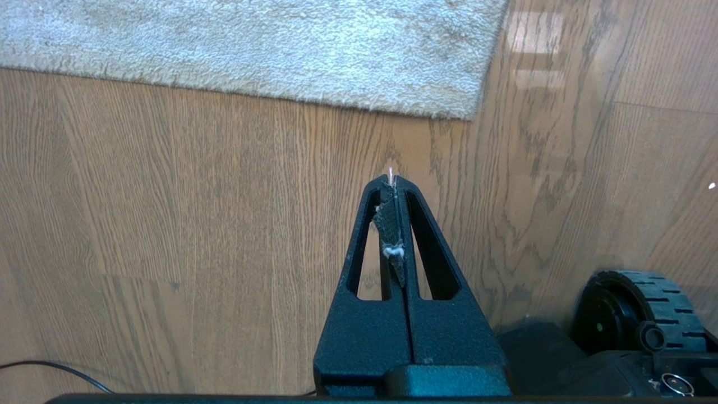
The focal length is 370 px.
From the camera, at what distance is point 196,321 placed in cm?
56.7

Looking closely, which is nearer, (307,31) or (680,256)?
(307,31)

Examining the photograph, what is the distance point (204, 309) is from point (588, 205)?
0.561 m

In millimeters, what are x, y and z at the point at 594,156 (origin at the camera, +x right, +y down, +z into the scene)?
(285, -64, 440)

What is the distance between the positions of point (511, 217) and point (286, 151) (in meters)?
0.301

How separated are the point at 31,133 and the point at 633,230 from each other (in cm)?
78.1

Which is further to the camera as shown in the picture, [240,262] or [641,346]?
[240,262]

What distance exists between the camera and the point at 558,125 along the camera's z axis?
16.77 inches

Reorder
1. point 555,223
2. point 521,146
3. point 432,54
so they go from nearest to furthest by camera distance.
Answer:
point 432,54, point 521,146, point 555,223

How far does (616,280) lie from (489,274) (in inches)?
5.96

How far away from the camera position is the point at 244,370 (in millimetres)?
606

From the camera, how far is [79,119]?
1.445 ft

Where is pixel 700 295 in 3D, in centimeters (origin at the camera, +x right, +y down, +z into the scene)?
(48.7, 12.3, 51.9)

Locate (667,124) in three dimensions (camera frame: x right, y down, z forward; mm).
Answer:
(358, -99, 421)

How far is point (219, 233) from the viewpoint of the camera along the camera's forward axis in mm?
500

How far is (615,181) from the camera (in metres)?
0.452

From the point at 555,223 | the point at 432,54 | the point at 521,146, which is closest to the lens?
the point at 432,54

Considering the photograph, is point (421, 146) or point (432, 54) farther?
point (421, 146)

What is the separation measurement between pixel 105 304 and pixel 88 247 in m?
0.101

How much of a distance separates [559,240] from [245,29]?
1.525 feet

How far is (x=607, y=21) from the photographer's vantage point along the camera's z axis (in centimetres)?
38.0

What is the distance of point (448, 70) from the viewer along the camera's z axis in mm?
380

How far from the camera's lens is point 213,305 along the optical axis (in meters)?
0.552
